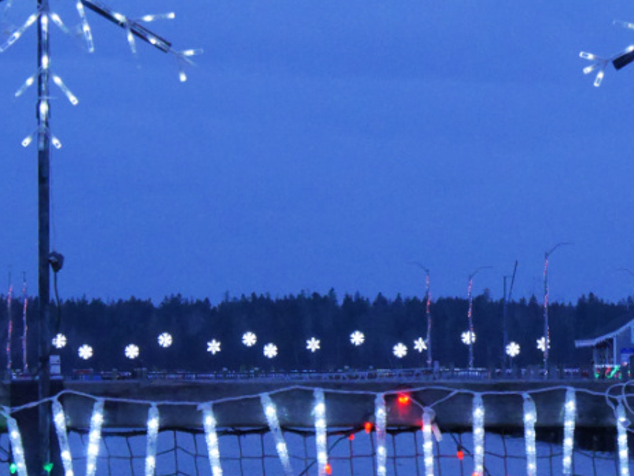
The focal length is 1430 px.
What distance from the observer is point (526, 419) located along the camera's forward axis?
233 inches

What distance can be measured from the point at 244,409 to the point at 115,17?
1.82m

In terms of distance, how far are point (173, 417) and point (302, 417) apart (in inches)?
21.8

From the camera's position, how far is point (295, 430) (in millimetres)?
6076

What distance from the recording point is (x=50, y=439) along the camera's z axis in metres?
6.15

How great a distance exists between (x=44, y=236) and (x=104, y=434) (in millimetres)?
881

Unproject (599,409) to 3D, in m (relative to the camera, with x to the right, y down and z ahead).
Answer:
(1.20, 0.73, 6.03)

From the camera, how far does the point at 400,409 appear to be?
238 inches

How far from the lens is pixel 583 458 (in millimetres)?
50665

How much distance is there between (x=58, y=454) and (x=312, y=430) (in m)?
1.10

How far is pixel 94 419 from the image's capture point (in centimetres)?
610

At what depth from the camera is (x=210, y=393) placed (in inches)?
242

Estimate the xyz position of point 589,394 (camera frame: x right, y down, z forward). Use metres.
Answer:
(1.17, 0.67, 6.05)

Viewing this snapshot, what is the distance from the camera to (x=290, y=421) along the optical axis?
19.8 ft

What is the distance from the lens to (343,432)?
6.24m

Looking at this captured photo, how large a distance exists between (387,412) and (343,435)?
452mm

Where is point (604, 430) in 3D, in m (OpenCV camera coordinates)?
(1.33, 0.89, 6.53)
